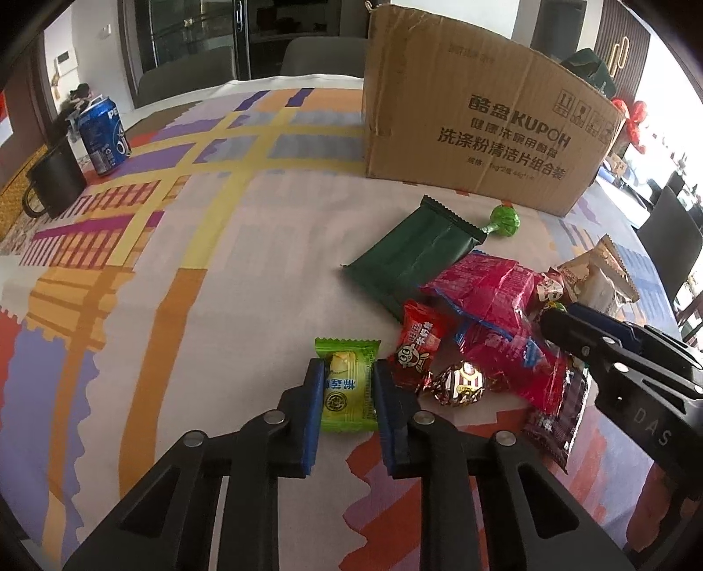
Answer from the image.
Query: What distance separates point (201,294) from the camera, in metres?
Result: Around 0.144 m.
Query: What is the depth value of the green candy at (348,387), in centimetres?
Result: Around 11.4 cm.
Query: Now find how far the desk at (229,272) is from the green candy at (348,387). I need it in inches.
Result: Around 3.9 in.
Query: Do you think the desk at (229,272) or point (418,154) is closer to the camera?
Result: The desk at (229,272).
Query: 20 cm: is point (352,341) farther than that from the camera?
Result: Nope.
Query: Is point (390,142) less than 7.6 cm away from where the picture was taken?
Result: Nope.
